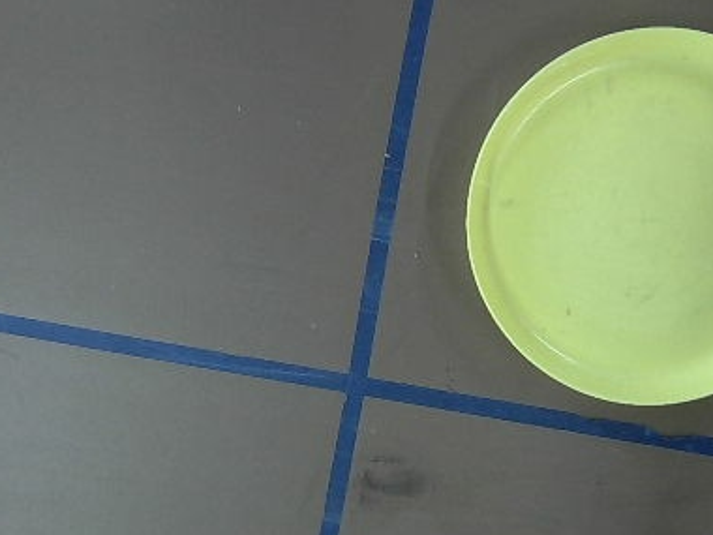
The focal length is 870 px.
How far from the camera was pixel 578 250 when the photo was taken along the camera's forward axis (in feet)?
1.447

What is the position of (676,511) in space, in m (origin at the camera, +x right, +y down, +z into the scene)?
(0.167, 0.128, 0.449)

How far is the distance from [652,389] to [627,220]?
0.086 metres

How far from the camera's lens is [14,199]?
1.466 feet

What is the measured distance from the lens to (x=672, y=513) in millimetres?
449

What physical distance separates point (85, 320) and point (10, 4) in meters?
0.163

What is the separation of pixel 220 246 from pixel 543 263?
6.48 inches

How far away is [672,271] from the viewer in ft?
1.447

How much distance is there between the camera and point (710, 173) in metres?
0.439

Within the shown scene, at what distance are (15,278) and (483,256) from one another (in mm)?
241

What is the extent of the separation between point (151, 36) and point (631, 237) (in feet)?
0.861

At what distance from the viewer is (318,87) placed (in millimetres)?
443

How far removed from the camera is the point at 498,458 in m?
0.449

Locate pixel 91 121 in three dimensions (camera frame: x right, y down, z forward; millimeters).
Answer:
(-135, -74, 445)

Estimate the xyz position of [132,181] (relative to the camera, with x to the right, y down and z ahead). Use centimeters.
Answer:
(-11.5, -4.4, 44.6)

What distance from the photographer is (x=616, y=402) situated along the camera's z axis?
17.55 inches

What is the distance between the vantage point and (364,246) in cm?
44.6

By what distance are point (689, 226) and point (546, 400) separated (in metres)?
0.113
